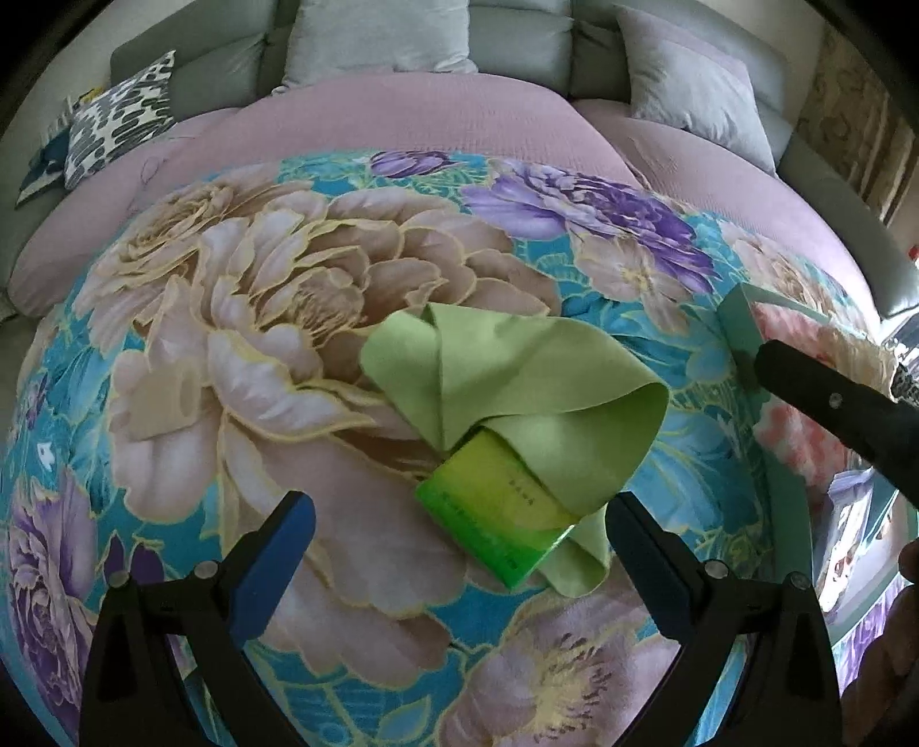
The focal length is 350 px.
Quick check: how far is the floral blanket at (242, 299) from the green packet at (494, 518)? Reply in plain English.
It's about 17 centimetres.

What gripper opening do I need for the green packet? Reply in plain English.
Around 3 centimetres, I'd say.

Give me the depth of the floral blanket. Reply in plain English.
Close to 16 centimetres.

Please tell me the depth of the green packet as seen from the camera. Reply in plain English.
That's 10 centimetres.

